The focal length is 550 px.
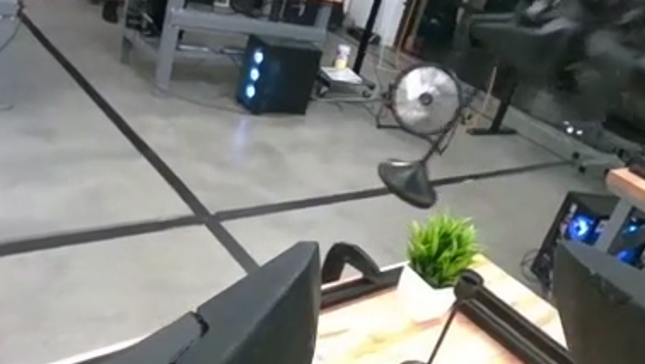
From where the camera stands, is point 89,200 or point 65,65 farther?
point 65,65

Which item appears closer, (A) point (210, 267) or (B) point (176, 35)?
(A) point (210, 267)

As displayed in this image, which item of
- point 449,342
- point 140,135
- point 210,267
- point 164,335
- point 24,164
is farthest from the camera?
point 140,135

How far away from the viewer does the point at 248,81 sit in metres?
3.695

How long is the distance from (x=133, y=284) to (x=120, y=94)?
176.9cm

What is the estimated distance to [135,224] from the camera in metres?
2.348

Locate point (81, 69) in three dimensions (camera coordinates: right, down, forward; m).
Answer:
(-1.492, -0.707, 3.642)

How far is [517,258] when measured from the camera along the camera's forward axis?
2.937 meters

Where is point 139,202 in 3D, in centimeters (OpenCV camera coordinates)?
(-78.0, 8.7, 249.7)

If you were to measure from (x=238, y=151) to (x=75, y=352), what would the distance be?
1.679 metres

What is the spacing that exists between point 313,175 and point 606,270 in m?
3.134

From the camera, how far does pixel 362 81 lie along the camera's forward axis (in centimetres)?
456.7

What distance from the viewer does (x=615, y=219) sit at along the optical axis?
6.249 feet

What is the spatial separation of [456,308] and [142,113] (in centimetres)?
282.9

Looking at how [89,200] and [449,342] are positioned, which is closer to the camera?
[449,342]

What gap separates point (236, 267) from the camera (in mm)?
2265

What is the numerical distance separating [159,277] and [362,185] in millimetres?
1485

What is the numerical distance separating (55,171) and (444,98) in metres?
2.510

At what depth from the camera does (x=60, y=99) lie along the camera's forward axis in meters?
3.188

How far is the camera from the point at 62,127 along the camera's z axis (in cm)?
291.6

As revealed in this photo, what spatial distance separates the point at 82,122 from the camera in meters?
3.029

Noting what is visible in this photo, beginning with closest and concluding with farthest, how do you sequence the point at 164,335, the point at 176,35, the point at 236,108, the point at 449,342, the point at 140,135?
the point at 164,335 < the point at 449,342 < the point at 140,135 < the point at 176,35 < the point at 236,108

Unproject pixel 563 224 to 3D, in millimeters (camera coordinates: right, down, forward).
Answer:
(1212, 215, 2651)
